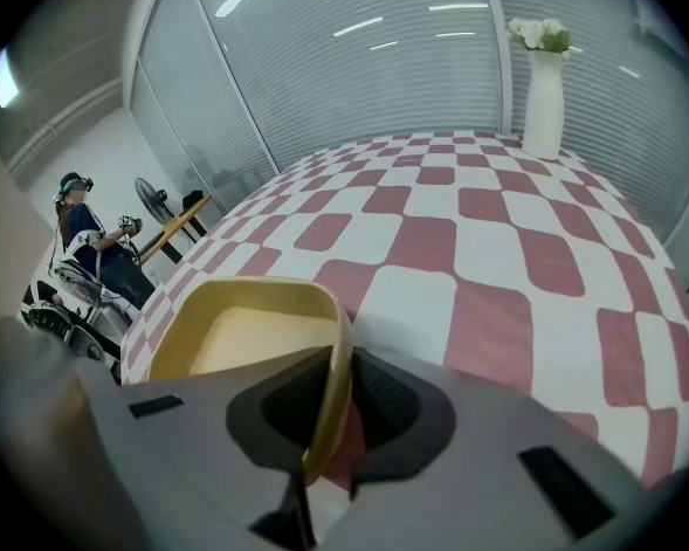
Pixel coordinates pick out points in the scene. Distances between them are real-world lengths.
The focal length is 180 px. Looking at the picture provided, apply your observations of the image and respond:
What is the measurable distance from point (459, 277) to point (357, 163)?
1.338 feet

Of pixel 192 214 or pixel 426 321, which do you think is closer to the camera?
pixel 426 321

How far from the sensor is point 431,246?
0.167 m

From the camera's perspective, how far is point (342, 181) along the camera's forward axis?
348mm

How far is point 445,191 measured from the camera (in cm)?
22.0

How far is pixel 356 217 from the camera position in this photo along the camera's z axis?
0.241 m

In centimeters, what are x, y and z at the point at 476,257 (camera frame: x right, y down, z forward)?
(12.3, -1.5, 14.1)

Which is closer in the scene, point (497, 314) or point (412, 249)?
point (497, 314)

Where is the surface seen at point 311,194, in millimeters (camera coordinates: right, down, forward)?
(-71, -172, 350)

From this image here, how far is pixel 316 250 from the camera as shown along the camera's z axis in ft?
0.721

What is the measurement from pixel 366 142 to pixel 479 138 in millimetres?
375

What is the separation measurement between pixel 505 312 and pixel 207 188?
2.167 metres

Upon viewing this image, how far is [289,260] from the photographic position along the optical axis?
0.224 meters

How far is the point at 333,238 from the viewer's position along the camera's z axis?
0.225 metres

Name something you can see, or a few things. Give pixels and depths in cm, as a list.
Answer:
- container (254, 330): 15.2 cm

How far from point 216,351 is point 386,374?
167 mm

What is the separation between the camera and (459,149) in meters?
0.311

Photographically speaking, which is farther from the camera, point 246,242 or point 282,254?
point 246,242
